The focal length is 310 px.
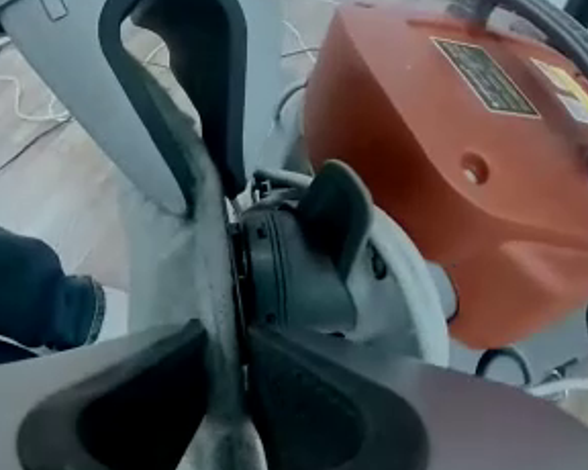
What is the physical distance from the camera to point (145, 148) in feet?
0.290

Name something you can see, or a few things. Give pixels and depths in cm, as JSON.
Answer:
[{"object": "orange vacuum cleaner", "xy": [466, 189], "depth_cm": 10.0}, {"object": "black round inlet", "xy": [295, 260], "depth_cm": 12.3}]

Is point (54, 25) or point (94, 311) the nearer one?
point (54, 25)

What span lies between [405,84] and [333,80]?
0.039 m

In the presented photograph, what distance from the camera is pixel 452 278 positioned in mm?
127

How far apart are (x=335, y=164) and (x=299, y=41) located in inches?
38.55

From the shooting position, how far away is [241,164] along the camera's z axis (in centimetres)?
12.0

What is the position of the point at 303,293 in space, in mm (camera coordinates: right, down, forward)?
(4, 23, 123)

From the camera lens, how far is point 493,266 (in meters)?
0.113

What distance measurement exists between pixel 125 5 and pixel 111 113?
3.6 centimetres

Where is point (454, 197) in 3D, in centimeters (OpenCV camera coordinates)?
(5.4, -1.1, 10.0)

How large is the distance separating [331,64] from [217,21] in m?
0.071

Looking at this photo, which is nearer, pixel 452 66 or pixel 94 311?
pixel 452 66

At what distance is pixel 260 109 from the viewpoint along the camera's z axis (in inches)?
4.49

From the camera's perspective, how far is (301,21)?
0.943 meters

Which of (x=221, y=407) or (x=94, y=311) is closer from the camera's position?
(x=221, y=407)

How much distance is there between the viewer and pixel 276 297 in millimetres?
121

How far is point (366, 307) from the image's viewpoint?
130 millimetres
